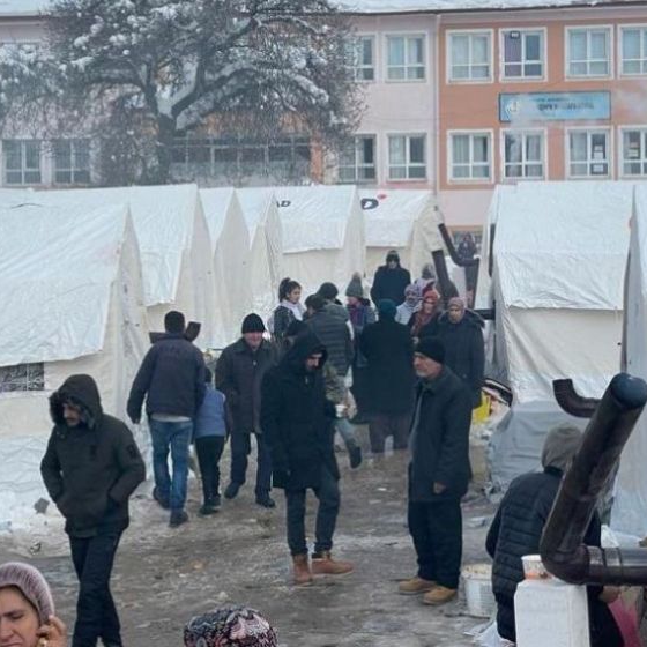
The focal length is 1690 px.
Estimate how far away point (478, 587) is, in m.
10.586
